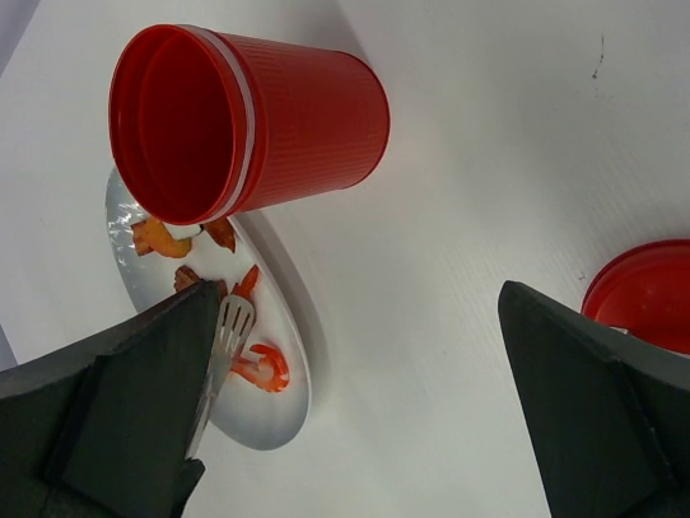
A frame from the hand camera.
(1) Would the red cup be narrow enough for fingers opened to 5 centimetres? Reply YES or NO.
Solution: NO
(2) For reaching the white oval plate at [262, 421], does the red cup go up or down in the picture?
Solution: Down
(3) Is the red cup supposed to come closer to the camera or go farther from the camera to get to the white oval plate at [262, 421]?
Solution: Farther
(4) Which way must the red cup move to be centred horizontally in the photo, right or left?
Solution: Right
